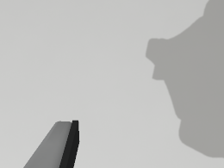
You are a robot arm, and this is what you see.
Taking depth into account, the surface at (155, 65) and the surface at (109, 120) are 4.0 centimetres apart.
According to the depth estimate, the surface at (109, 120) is 20.8 centimetres from the camera.
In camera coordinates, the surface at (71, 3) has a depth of 22.0 centimetres.
